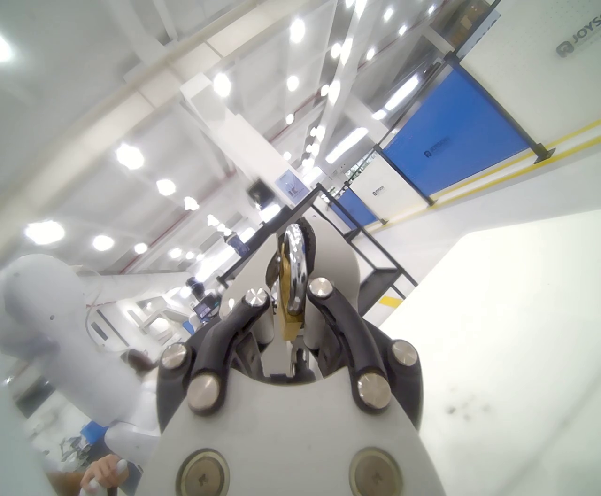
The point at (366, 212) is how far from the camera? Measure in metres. The camera is 3.99 m from the point at (366, 212).
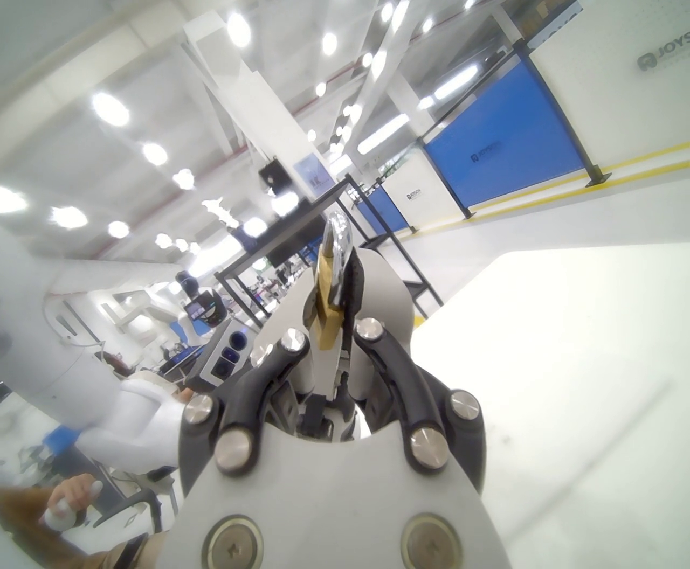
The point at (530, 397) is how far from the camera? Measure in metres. The camera is 0.31 m from the point at (530, 397).
